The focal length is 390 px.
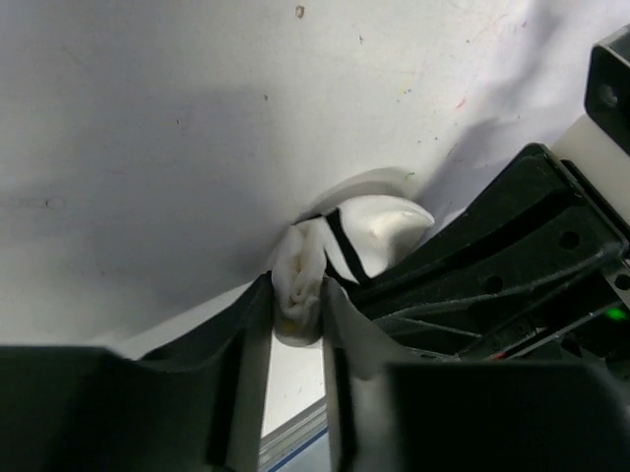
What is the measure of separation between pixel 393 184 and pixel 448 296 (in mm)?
56

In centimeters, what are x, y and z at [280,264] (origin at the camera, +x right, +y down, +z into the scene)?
(-1.2, 0.9, 13.9)

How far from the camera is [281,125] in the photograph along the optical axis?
11.5cm

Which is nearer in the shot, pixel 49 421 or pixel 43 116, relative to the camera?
pixel 49 421

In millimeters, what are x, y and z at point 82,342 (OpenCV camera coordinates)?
(-72, 32, 118)

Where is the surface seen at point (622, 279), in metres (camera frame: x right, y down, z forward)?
(0.120, 0.016, 0.148)

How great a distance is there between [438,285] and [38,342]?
5.76 inches

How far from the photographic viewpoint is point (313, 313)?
13.4 centimetres

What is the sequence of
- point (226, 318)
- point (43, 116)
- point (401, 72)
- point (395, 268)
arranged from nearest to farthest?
point (43, 116) → point (226, 318) → point (401, 72) → point (395, 268)

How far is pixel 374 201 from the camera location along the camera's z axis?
165 mm

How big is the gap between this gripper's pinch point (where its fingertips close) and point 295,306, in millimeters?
17

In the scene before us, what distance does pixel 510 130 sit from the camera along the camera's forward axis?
0.227 m

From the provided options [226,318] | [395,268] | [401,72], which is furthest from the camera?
[395,268]

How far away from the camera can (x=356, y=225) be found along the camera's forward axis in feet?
0.535

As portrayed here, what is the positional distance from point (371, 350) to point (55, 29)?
85 mm

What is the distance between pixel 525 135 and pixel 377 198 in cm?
14.4

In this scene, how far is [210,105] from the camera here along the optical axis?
9.7 centimetres

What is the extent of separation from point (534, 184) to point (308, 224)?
0.095 metres

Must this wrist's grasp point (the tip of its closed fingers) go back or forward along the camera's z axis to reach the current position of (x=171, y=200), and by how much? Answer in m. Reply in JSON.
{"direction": "back", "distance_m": 0.042}

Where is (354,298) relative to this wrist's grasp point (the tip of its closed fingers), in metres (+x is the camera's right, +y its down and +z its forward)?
(0.025, 0.010, 0.031)

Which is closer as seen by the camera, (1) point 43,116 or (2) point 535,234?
(1) point 43,116

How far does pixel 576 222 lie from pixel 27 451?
0.169m

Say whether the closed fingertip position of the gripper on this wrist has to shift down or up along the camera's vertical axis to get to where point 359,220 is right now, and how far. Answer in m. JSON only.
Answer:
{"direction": "up", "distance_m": 0.025}

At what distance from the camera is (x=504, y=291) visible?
0.157m

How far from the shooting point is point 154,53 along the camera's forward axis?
8.1 centimetres

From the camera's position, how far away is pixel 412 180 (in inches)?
7.46

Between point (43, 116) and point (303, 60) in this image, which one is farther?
point (303, 60)
